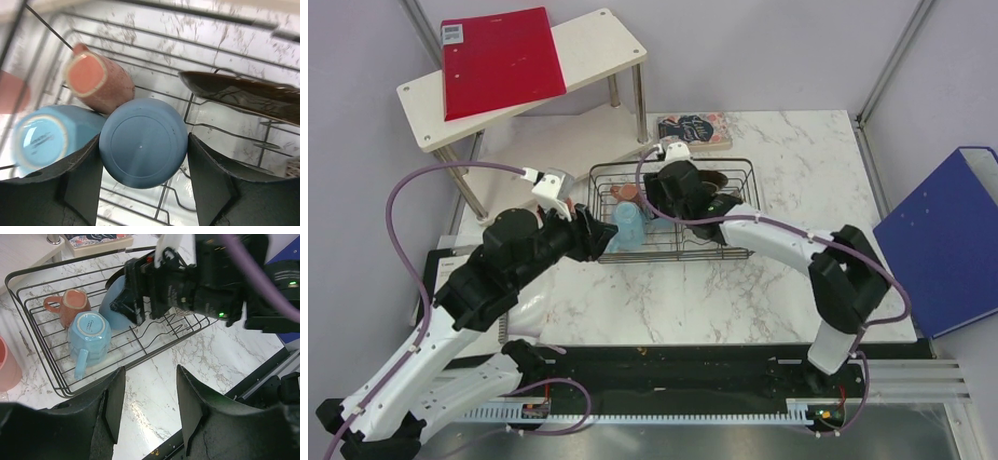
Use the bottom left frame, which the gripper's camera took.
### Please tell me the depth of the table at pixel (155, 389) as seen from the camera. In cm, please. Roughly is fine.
45 centimetres or so.

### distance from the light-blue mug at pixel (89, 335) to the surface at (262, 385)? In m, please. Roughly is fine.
Just about 0.53 metres.

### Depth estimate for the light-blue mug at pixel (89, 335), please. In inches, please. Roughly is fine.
Roughly 12 inches from the viewpoint.

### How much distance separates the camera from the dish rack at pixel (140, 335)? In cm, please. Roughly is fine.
Around 50 centimetres.

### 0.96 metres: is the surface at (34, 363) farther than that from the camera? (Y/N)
N

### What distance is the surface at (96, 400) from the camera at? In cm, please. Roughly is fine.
About 8 centimetres from the camera.

